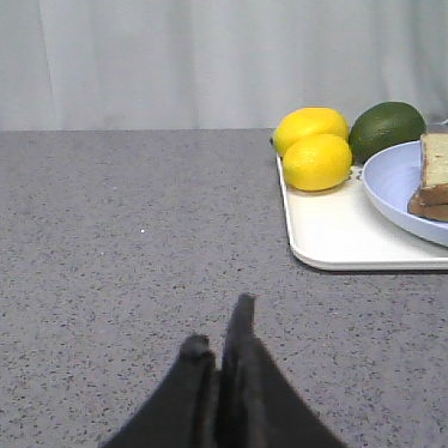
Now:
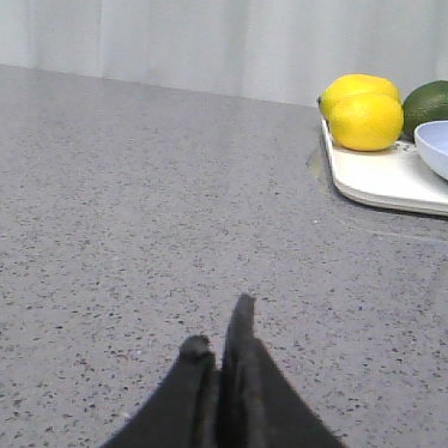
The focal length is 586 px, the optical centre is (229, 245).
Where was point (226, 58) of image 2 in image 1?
[178, 94]
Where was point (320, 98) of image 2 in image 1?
[272, 138]
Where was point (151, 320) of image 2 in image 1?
out of view
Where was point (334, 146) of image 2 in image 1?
[289, 189]
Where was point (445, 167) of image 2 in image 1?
[390, 215]
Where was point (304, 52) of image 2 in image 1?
[253, 78]
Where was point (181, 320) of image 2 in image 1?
out of view
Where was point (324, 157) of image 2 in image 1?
[281, 205]
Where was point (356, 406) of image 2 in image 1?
out of view
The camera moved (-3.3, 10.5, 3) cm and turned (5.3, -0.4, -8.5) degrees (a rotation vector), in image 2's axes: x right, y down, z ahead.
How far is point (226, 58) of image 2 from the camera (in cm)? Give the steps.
Same point in image 1: (178, 94)
Lens distortion: small
Corrected for the turn = (178, 94) rotated by (-5.3, 0.4, 8.5) degrees = (202, 145)
Disparity in y = 145 - 58 = 87 px
Pixels from centre = 145 - 245 = -100 px
Depth = (focal length * move down - pixels from centre * move ahead) / disparity = (586 * 10.5 - (-100) * 3) / 87 = (6153 - (-300)) / 87 = 6453 / 87 = 74.2 cm
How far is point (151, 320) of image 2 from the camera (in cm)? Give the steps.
Same point in image 1: out of view, so can't triangulate
Depth ≈ 27.5 cm
